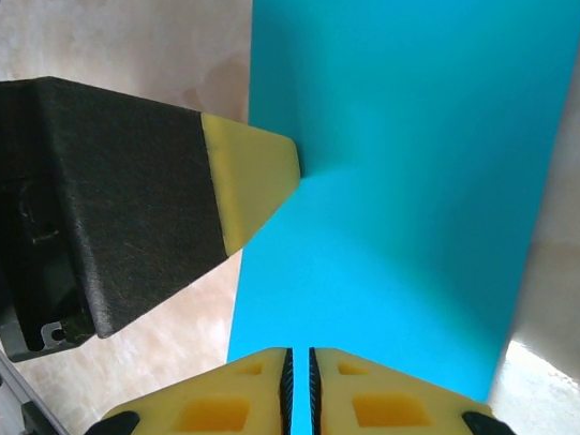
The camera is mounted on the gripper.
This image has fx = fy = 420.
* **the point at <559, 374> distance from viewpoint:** 9.4 cm
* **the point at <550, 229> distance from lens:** 8.9 cm
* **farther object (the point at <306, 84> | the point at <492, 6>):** the point at <306, 84>
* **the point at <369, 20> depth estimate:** 10.8 cm
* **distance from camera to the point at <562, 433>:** 9.6 cm
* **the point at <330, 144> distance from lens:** 12.4 cm
